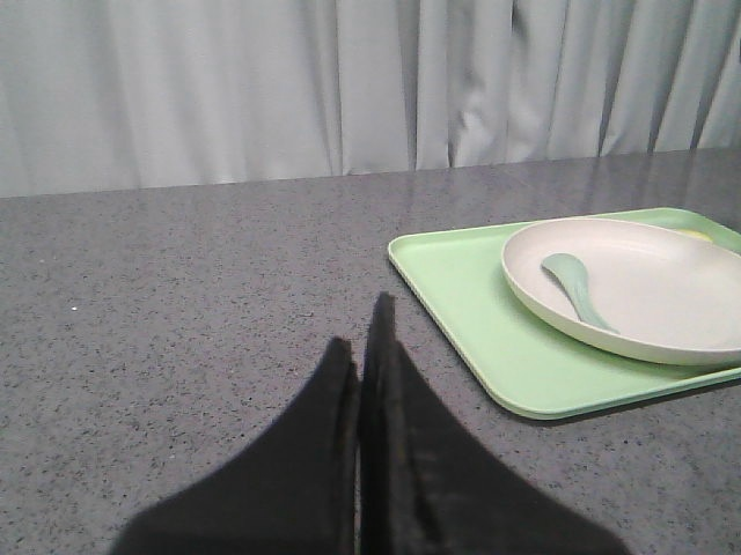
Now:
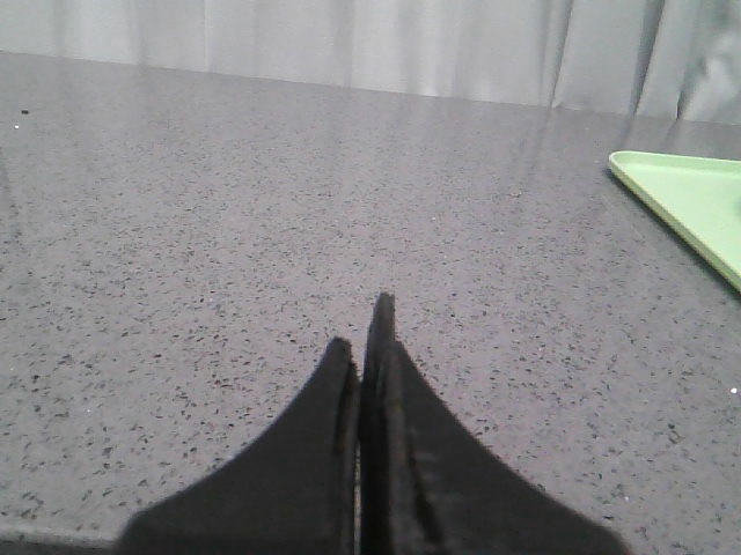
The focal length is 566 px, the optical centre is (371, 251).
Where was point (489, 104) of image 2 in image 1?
[284, 184]
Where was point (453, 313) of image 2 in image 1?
hidden
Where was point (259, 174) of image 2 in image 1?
[43, 355]
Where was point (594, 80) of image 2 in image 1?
[374, 147]
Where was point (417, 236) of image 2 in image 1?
[213, 403]
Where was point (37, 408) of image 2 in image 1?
out of view
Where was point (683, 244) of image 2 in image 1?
[447, 342]
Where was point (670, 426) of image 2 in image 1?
out of view
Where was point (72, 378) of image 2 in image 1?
out of view
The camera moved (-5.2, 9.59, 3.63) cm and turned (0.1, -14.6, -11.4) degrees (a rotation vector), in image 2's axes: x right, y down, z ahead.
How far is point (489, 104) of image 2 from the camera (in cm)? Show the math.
Same point in image 1: (284, 184)
Lens distortion: small
Without the rotation = (284, 184) rotated by (-0.1, 14.6, 11.4) degrees = (443, 184)
Disparity in y = 184 - 104 = 80 px
Pixels from centre = 184 - 251 = -67 px
Depth = (focal length * move down - pixels from centre * move ahead) / disparity = (566 * 9.59 - (-67) * 3.63) / 80 = (5427.94 - (-243.21)) / 80 = 5671.15 / 80 = 70.9 cm
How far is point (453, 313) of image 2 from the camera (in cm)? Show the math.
Same point in image 1: hidden, so can't triangulate
Depth by eye ~ 27.5 cm
